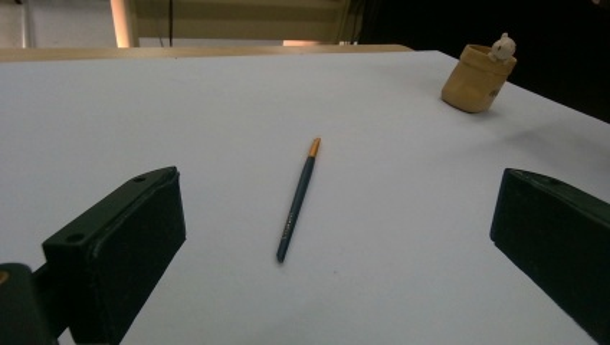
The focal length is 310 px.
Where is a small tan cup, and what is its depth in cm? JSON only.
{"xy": [479, 75], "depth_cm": 41.3}
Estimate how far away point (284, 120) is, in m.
0.32
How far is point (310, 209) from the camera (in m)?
0.22
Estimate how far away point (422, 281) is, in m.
0.19
